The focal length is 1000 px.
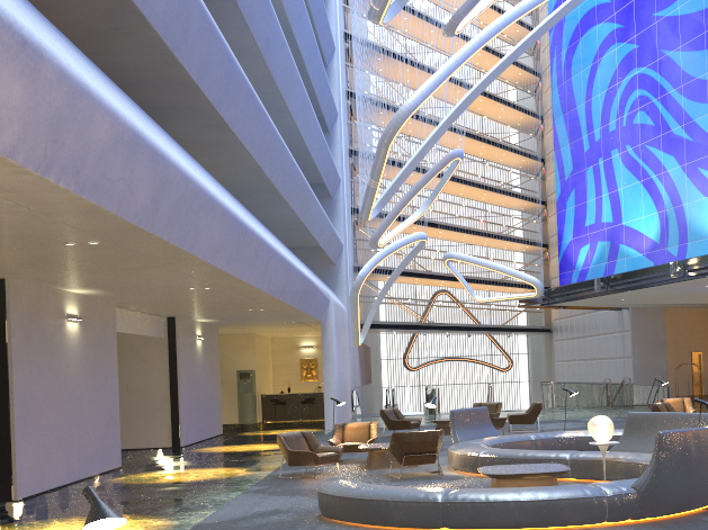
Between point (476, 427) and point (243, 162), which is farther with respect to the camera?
point (243, 162)

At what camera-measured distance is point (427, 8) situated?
169 feet

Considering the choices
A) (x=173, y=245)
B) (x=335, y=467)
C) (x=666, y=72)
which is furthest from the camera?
(x=666, y=72)

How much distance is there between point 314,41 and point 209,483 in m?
17.7

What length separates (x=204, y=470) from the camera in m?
19.2

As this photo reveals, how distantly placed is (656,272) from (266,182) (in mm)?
12735

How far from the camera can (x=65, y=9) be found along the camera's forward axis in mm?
14005

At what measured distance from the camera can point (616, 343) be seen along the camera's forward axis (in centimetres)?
4728

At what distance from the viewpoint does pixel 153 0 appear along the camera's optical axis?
1223 centimetres

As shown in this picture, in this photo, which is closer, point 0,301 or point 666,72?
point 0,301

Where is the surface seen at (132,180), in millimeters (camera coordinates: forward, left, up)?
(10536, 2244, 843)

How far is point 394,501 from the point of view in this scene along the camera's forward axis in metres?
10.7

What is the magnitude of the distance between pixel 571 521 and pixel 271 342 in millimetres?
33727

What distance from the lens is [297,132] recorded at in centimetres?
3129

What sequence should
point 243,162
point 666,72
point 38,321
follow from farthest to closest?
point 666,72
point 243,162
point 38,321

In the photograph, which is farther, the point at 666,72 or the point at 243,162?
the point at 666,72

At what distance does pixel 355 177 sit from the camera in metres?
49.4

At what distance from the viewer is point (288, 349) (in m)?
43.3

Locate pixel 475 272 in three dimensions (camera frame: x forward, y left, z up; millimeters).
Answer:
(52917, -6465, -415)

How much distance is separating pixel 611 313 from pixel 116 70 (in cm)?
3571

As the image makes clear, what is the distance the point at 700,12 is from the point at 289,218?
14.4 metres

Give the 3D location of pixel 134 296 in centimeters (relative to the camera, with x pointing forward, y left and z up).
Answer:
(2022, 432, -65)

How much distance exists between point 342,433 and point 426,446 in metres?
4.12
